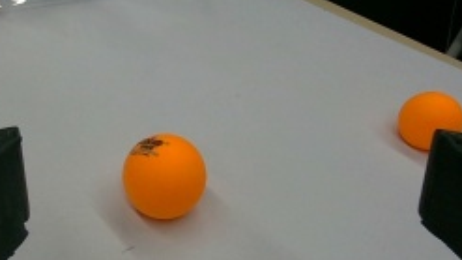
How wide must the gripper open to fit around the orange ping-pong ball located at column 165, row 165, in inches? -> 1.5in
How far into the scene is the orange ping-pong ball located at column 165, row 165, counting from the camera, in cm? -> 17.8cm
